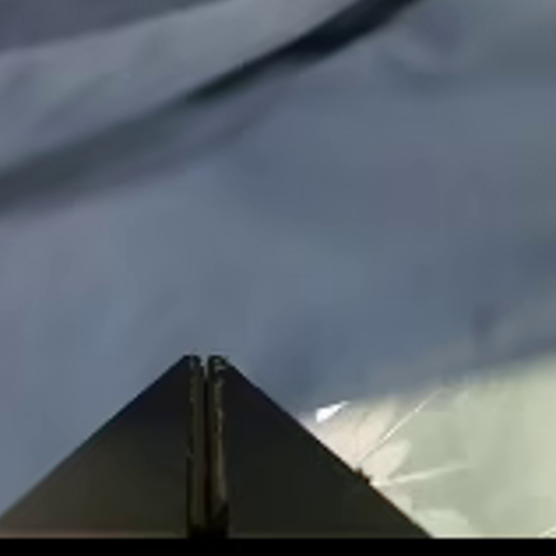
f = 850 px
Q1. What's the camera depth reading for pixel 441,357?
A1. 365 mm

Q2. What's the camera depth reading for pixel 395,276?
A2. 344 mm

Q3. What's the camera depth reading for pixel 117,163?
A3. 263 mm

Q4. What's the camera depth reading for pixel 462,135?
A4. 363 mm

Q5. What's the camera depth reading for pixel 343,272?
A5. 326 mm

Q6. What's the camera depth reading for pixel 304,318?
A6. 316 mm

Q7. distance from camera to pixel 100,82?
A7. 257 mm

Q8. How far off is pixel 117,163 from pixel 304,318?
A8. 95 mm

